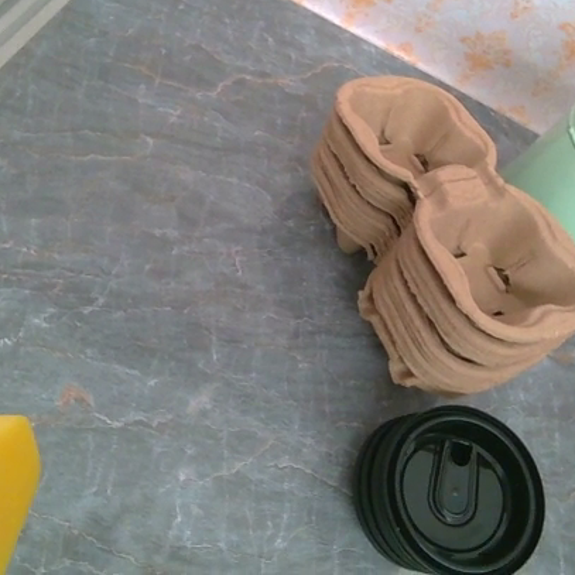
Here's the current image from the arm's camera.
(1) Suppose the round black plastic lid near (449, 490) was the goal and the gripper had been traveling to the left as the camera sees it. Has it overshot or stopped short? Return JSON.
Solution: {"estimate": "overshot"}
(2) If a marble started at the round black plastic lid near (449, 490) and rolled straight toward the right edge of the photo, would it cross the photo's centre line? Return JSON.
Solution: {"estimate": "no"}
